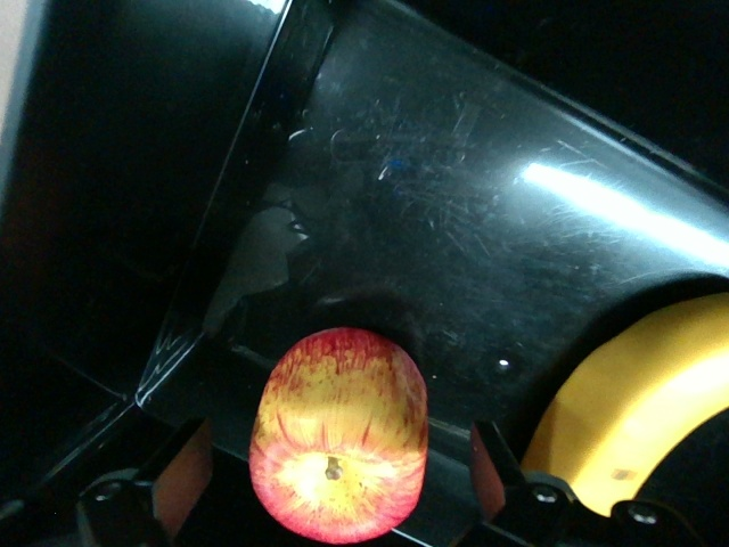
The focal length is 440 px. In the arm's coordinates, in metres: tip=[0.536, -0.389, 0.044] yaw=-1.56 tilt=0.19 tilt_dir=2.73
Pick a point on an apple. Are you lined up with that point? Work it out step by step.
Apple: pixel (338, 446)
Going straight down, the gripper lands at: (340, 445)
Error right in the picture ≈ 0.003 m
Error up in the picture ≈ 0.014 m
Picture right, in the arm's axes = (cos(yaw), sin(yaw)) = (cos(-1.56), sin(-1.56)) = (0.011, -1.000)
Picture up, in the arm's axes = (-sin(yaw), cos(yaw)) = (1.000, 0.011)
Move = error right * picture right + error up * picture up = 0.003 * (0.011, -1.000) + 0.014 * (1.000, 0.011) = (0.014, -0.003) m
Goal = tip + move = (0.536, -0.389) + (0.014, -0.003) = (0.550, -0.392) m
Length of the move = sqrt(0.014^2 + (-0.003)^2) = 0.014 m
Lined up (within 0.02 m)? 0.014 < 0.02, so yes
